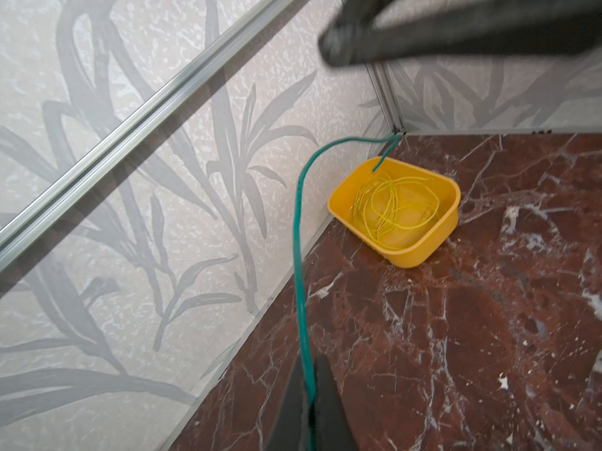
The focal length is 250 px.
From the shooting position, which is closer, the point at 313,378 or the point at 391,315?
the point at 313,378

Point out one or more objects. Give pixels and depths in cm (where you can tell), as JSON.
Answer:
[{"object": "thin green cable", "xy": [297, 235]}, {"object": "yellow tub", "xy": [438, 226], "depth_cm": 37.2}]

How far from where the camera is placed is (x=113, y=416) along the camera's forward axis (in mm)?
465

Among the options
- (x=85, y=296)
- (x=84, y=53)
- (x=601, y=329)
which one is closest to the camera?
(x=601, y=329)

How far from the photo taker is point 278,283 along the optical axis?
0.614m

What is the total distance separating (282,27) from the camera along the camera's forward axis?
1.620 ft

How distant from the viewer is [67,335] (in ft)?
1.322

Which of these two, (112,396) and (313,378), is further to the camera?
(112,396)

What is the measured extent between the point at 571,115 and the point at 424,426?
22.62 inches

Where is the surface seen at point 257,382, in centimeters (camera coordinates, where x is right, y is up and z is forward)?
(-7.8, -26.8, 46.7)

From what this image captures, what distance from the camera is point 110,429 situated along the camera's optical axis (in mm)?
466

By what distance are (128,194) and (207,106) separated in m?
0.186

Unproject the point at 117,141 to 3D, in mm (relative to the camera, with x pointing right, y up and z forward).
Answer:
(-249, 108, 359)

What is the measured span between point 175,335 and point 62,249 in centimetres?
22.9

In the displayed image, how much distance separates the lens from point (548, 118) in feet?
1.574

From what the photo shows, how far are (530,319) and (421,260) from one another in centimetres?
14.8

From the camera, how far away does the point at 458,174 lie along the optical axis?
1.596 ft

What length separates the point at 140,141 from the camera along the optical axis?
0.368 m
